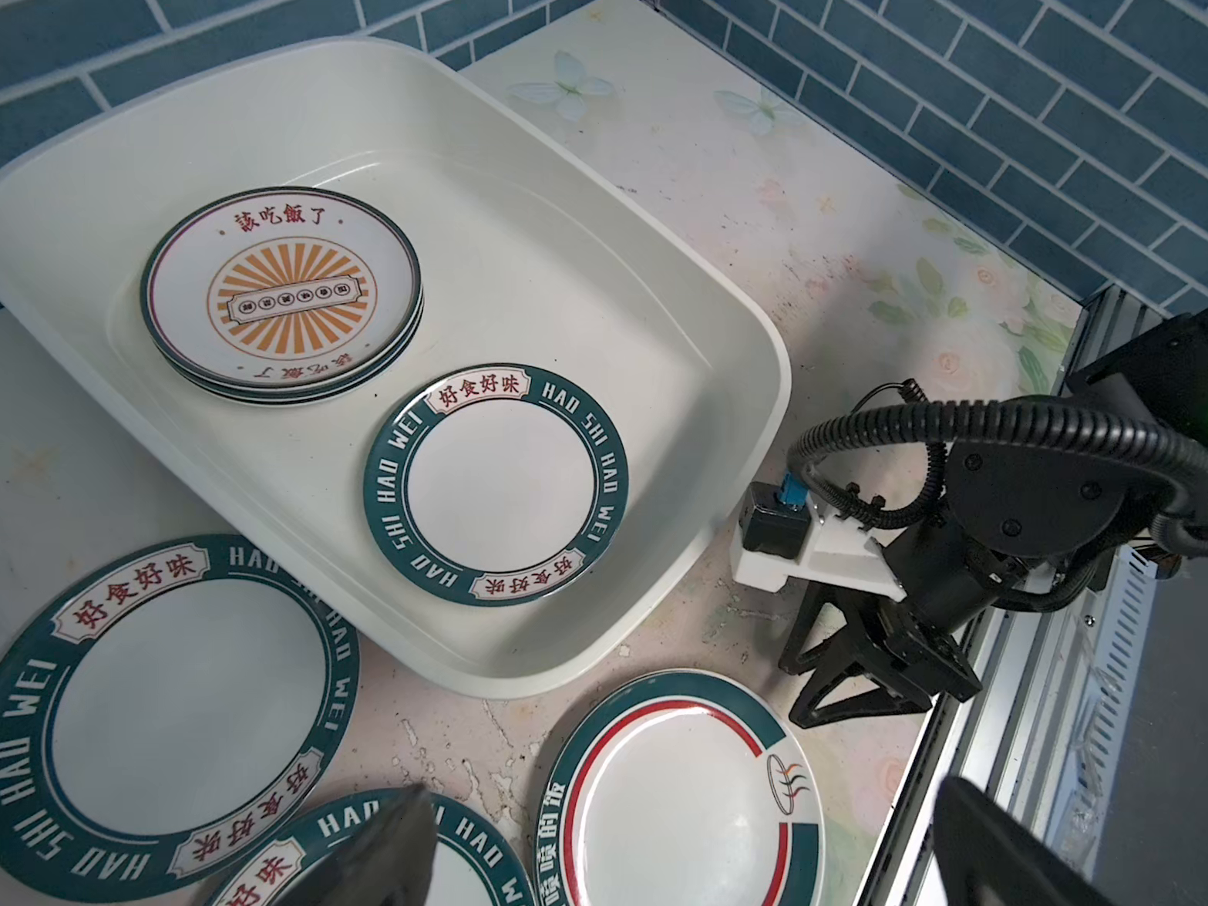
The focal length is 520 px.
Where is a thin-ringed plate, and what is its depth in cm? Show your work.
Position in the image: (498, 471)
Opposite edges: (394, 564), (599, 404)
Span in the image = sqrt((599 - 394)^2 + (564 - 404)^2) = 260 px
Physical span ≈ 18.2 cm
Distance = focal length * physical span / span in the image = 520 * 18.2 / 260 = 36.4 cm
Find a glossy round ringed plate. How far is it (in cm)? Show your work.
Position in the image: (678, 815)
Opposite edges: (543, 796), (817, 796)
Span in the image = 817 - 543 = 274 px
Physical span ≈ 17.8 cm
Distance = focal length * physical span / span in the image = 520 * 17.8 / 274 = 33.8 cm
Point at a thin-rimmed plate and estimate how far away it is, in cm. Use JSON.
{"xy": [282, 278], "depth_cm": 40.0}
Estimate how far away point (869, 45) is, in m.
0.640
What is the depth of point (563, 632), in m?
0.351
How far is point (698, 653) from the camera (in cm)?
38.0
